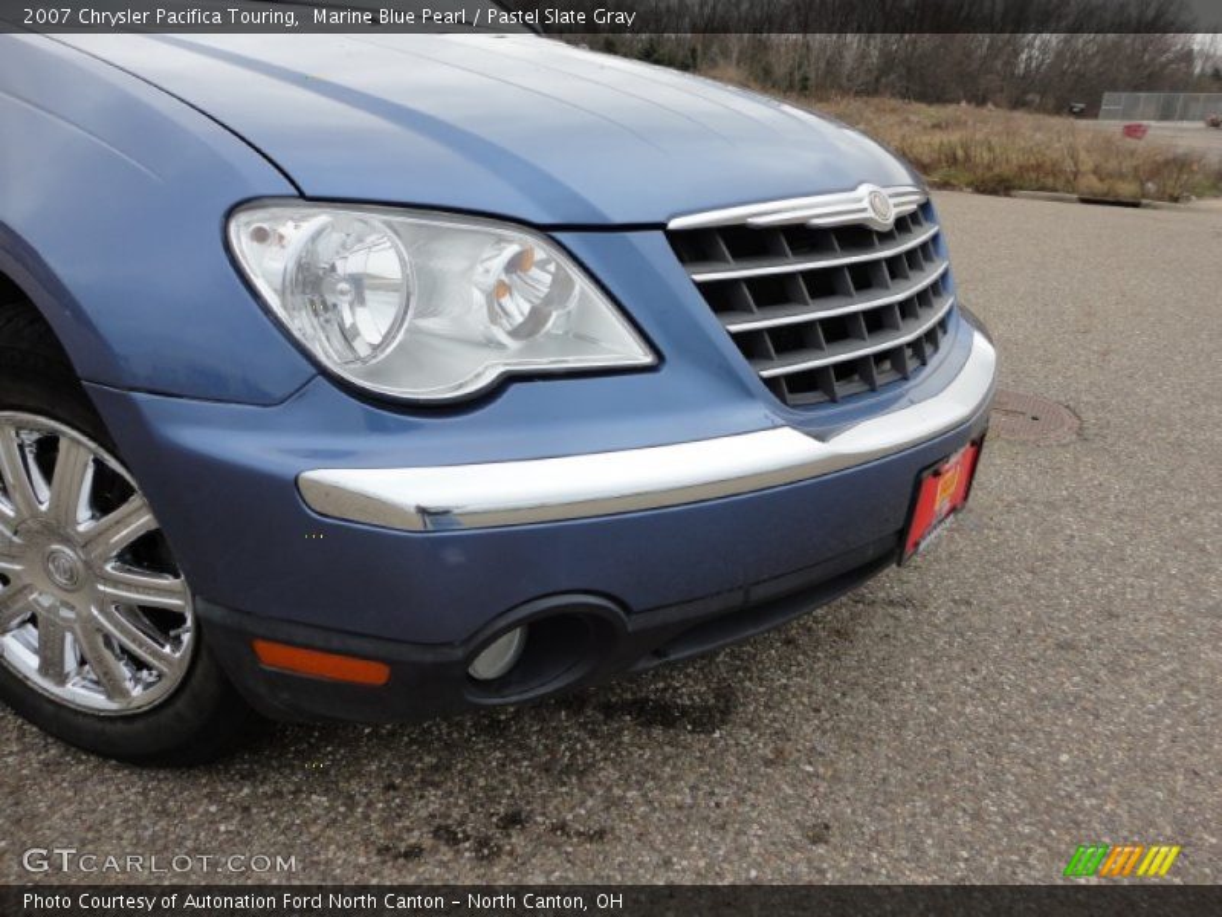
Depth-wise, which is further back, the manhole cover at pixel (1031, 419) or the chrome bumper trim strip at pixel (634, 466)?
manhole cover
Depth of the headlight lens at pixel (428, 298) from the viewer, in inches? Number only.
66.1
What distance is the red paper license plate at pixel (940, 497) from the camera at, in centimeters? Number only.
214.0
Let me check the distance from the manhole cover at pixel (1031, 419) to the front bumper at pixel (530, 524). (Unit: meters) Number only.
2.674
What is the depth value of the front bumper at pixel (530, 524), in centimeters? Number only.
160.8
